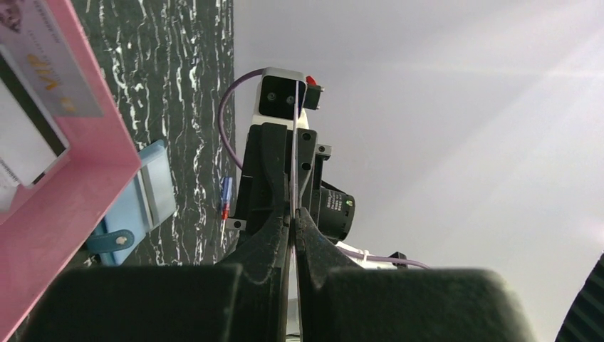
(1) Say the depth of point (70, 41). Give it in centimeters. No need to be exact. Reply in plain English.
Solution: The camera is separated from point (70, 41) by 20 cm.
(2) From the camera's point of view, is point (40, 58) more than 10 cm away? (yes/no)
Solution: yes
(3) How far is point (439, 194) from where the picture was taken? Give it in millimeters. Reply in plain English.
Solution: The range from the camera to point (439, 194) is 794 mm.
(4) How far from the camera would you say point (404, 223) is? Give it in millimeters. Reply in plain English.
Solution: Looking through the camera, point (404, 223) is about 832 mm away.
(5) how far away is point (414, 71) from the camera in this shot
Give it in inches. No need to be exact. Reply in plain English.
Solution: The range from the camera to point (414, 71) is 29 in.
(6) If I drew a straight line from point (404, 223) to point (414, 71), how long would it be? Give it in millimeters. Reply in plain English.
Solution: Measured in 3D, the distance from point (404, 223) to point (414, 71) is 391 mm.
